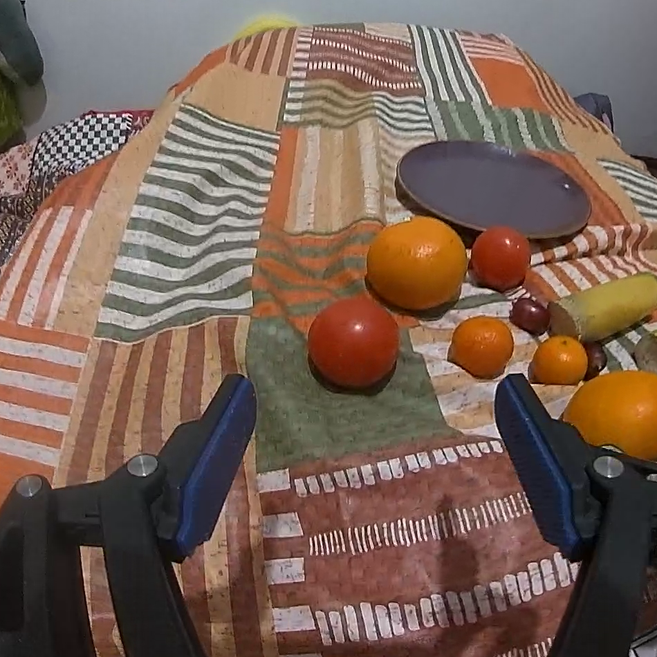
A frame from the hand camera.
Query: How wide should I open the fingers to get around the reddish fruit near x=355, y=335? (Unit: centimetres) No need to be exact.
Result: 5
Query: What's farther from the viewpoint: the reddish fruit near x=355, y=335 or the patchwork blanket near x=374, y=572?
Result: reddish fruit
Query: The reddish fruit near x=355, y=335 from the big navel orange near x=627, y=410, distance? (Unit: centimetres) No need to be exact.
Result: 14
